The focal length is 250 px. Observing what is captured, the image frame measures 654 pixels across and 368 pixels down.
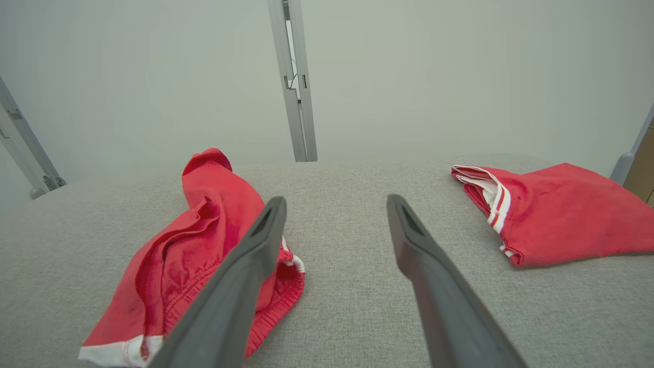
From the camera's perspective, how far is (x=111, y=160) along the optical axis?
35.78 inches

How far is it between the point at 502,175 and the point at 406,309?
0.758 feet

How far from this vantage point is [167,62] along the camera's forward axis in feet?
2.354

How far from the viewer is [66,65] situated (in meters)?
0.748

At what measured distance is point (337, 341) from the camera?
0.196 m

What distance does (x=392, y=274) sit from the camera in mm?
240

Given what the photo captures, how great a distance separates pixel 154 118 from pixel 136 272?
0.813 m

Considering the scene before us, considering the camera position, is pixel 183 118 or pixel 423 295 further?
pixel 183 118

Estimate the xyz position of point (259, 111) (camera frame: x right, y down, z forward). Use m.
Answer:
(-0.203, -0.216, 0.762)

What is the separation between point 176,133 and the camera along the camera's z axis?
2.714 feet

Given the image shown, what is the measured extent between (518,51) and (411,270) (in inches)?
31.00

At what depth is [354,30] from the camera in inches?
25.05

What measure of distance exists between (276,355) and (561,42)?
88.0 centimetres

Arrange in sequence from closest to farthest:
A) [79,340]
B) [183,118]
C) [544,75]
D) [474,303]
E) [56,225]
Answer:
1. [474,303]
2. [79,340]
3. [56,225]
4. [544,75]
5. [183,118]

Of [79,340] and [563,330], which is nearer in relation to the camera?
[563,330]

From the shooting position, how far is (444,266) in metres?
0.071

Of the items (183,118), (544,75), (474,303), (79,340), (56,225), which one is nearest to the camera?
(474,303)

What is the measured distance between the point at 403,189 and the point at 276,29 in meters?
0.554

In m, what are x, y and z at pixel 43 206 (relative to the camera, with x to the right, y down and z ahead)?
(-0.531, 0.044, 0.448)

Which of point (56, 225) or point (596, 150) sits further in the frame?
point (596, 150)

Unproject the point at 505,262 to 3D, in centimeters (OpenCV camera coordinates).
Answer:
(17.3, 7.8, 24.1)

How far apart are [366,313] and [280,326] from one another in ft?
0.238

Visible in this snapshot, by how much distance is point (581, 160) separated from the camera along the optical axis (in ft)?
2.378
